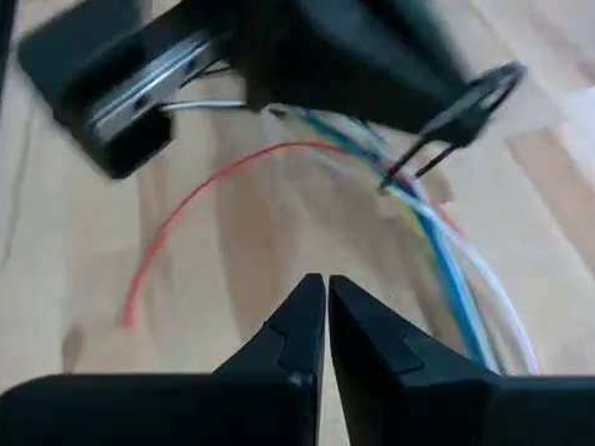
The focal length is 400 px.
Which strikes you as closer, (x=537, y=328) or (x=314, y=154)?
(x=537, y=328)

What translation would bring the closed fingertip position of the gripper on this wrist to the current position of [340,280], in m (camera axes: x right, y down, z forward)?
(0.002, -0.005, -0.009)

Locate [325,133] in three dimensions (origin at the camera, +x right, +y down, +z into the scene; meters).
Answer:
(0.017, -0.057, 0.256)

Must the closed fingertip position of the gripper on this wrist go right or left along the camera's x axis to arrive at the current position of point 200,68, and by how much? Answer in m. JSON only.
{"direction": "left", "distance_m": 0.039}

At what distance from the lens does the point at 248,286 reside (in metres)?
0.208

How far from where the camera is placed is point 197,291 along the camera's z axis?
0.209m

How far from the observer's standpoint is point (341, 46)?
0.389 feet

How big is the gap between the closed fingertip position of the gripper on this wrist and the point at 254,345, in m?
0.047

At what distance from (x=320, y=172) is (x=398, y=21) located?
0.122 metres

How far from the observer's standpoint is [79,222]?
23.5 cm

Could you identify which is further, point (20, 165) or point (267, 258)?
point (20, 165)

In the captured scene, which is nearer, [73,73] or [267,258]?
[73,73]

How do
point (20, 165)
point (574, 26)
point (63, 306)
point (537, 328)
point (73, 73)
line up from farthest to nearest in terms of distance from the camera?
point (574, 26) → point (20, 165) → point (63, 306) → point (537, 328) → point (73, 73)

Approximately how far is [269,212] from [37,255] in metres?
0.135

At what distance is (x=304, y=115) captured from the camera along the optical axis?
0.264m

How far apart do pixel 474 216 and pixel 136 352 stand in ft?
0.622

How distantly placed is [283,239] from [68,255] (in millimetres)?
123

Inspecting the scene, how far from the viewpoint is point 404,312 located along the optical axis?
0.643 feet

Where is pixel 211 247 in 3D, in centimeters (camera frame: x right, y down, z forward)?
(-4.8, 1.3, 22.1)

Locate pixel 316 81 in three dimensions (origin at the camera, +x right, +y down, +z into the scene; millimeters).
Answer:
(6, -48, 136)

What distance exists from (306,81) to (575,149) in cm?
18.9

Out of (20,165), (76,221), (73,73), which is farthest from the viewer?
(20,165)

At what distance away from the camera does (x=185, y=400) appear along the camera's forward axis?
1.30 inches

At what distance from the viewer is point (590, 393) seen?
34 mm

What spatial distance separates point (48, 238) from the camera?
0.230 meters

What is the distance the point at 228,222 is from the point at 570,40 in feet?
0.885

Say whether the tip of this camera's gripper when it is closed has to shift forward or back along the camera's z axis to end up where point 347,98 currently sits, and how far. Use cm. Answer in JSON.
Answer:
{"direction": "forward", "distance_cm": 2.6}
